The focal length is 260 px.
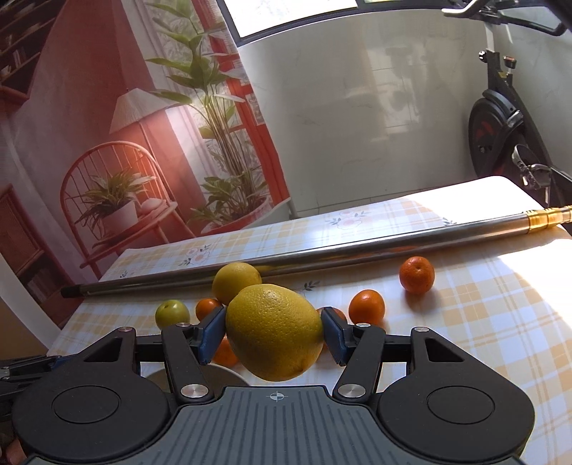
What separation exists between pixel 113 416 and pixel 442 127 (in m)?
1.543

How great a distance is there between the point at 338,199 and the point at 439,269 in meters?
1.238

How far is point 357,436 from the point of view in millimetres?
43

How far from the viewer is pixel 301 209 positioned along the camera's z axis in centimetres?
150.0

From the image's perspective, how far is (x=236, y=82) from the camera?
0.942 m

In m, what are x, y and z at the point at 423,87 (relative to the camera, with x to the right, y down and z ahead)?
(0.737, -0.805, 0.994)

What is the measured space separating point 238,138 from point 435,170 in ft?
3.466

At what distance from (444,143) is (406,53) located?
0.518m

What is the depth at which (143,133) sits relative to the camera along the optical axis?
2.685 ft

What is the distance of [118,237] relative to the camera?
884 millimetres

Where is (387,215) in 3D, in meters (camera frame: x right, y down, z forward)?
(0.178, -0.055, 0.394)

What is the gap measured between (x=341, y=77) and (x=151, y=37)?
0.872m

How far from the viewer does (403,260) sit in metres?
0.298

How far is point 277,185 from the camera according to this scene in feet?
3.967

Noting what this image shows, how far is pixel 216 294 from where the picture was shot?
322 millimetres

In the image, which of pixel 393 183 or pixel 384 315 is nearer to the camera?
pixel 384 315

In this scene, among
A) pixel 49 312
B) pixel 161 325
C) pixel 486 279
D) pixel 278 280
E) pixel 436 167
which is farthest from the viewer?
pixel 436 167

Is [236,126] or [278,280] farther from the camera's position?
[236,126]

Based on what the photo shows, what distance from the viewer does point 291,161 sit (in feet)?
4.433

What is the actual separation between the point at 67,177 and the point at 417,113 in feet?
5.123

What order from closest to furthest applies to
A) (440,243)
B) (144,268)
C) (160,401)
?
(160,401), (440,243), (144,268)

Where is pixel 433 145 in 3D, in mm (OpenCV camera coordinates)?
(843, -558, 1162)

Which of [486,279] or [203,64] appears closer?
[486,279]
